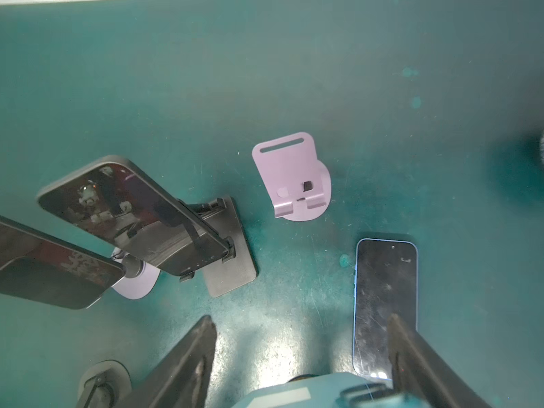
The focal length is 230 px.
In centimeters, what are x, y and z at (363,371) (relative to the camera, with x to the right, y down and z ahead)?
(10.8, 18.3, 26.2)

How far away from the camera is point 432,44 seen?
0.940 ft

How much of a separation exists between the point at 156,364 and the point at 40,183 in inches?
13.22

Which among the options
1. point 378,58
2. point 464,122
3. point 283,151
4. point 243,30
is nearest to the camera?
point 283,151

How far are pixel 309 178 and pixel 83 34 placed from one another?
502 mm

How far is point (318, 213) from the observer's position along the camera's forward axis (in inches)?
11.82

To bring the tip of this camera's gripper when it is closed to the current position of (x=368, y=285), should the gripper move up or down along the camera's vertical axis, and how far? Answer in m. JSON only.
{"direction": "down", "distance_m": 0.044}

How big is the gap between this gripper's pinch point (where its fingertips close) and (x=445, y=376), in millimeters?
53

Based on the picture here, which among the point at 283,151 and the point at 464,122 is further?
the point at 464,122

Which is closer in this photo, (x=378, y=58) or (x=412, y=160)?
(x=412, y=160)

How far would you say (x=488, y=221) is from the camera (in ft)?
0.81

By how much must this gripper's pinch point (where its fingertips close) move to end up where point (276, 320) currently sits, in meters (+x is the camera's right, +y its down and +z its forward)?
(-0.003, 0.091, 0.204)

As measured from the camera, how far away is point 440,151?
0.27 m

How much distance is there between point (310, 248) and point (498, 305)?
0.22 metres

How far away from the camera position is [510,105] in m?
0.25

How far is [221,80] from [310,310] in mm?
339

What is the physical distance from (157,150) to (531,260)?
0.51 metres

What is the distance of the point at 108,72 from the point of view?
0.42 m

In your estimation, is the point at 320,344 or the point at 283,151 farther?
the point at 320,344

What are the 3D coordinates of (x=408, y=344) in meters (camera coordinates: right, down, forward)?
(0.045, 0.044, 0.072)

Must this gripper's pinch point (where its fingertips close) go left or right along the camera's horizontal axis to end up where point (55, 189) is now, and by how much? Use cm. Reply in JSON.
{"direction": "left", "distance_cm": 15.2}

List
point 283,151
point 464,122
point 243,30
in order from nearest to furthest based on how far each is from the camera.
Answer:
point 283,151 < point 464,122 < point 243,30

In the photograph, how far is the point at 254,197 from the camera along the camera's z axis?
32.6 centimetres

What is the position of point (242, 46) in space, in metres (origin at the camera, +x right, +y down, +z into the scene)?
(-0.043, -0.231, 0.361)

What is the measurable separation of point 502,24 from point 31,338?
2.564 feet

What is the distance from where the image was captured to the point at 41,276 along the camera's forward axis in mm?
261

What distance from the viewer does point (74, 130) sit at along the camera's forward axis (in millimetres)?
421
